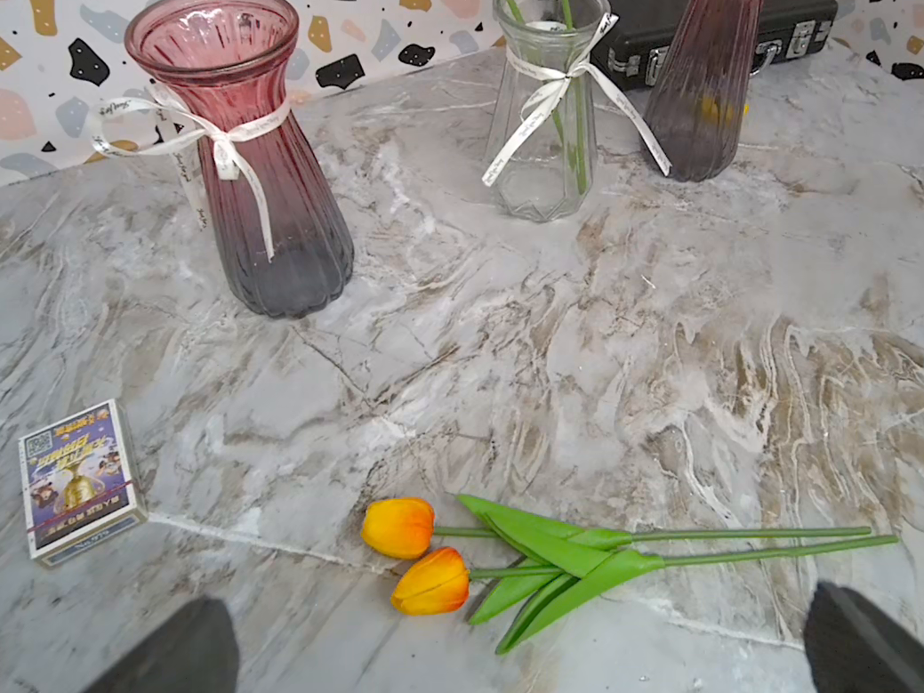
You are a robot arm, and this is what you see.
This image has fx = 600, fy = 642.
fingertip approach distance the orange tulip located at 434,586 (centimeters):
17.2
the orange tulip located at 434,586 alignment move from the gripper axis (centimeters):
5.0 left; 21.2 down
